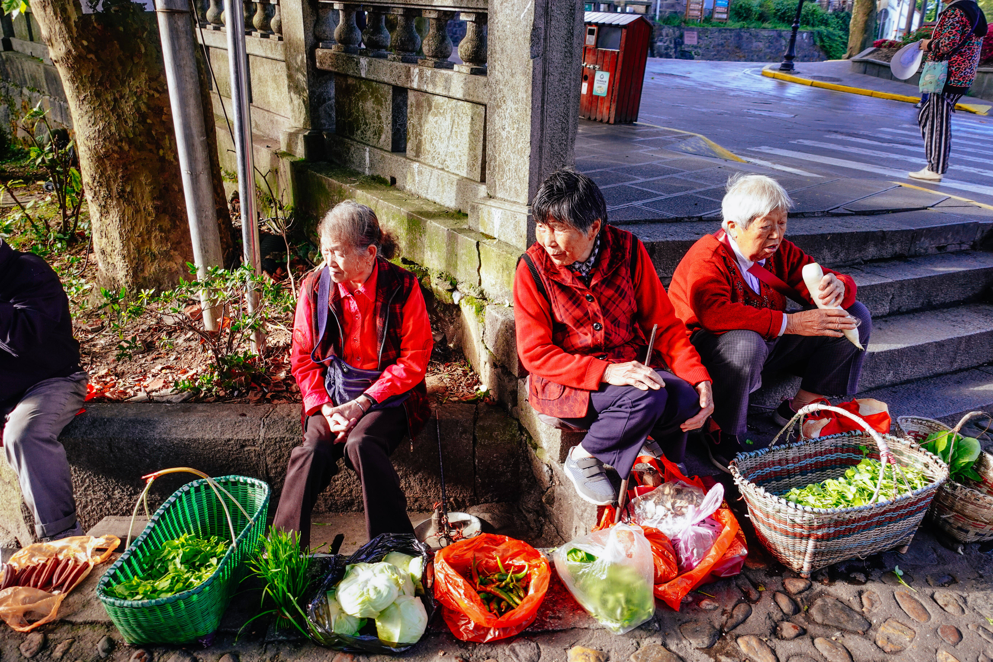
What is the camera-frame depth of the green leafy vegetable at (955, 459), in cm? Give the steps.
Edges: (936, 432), (982, 480)
Actual size across the view ≈ 32.3 cm
Size in the image = √((982 - 936)² + (480 - 432)²) = 66 px
Focal length ≈ 690 px
Distance from the camera = focal length × actual size / size in the image = 690 × 32.3 / 66 = 337.7 cm
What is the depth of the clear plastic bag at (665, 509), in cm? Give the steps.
Edges: (632, 499), (693, 523)
Actual size across the view ≈ 28.8 cm
Size in the image = √((693 - 632)² + (523 - 499)²) = 66 px
Distance from the camera = focal length × actual size / size in the image = 690 × 28.8 / 66 = 301.1 cm
